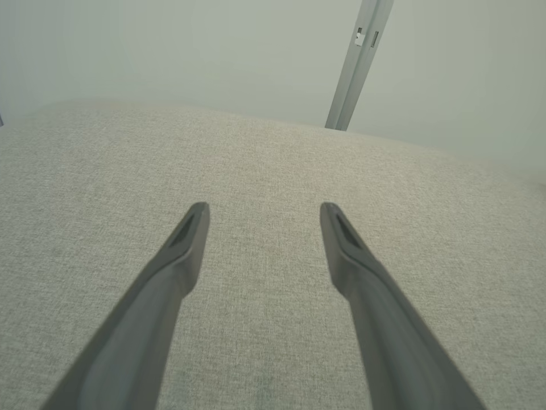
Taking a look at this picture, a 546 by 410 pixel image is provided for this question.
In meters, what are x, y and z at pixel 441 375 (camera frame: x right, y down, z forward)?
(0.034, 0.035, 0.058)

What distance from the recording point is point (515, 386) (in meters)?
0.186

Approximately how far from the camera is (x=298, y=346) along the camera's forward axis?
18.0cm

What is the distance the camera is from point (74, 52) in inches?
23.86

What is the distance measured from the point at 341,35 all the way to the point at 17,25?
74.0cm

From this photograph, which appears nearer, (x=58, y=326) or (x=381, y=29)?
(x=58, y=326)

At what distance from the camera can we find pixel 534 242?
0.986ft

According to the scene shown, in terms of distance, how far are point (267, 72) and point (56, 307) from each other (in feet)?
2.126

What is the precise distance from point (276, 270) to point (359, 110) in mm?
667

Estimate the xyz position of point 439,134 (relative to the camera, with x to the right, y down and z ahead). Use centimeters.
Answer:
(48.0, -20.5, 81.7)

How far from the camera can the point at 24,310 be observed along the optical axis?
0.160 metres

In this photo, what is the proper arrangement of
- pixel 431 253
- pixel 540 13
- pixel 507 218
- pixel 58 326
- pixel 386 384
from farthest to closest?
pixel 540 13 → pixel 507 218 → pixel 431 253 → pixel 58 326 → pixel 386 384

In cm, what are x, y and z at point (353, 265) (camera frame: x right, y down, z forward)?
(2.4, 1.8, 8.5)

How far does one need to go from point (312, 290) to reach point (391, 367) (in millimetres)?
148

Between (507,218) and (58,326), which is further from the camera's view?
(507,218)

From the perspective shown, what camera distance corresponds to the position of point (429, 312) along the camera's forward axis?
21.3 centimetres

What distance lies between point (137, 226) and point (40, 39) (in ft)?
2.270

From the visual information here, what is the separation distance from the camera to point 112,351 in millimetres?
57

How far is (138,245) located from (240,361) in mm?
113

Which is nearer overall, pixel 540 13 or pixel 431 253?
pixel 431 253

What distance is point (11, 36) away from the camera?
0.571 meters

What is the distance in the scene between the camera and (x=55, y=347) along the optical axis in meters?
0.151

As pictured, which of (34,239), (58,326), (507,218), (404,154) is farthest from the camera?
(404,154)
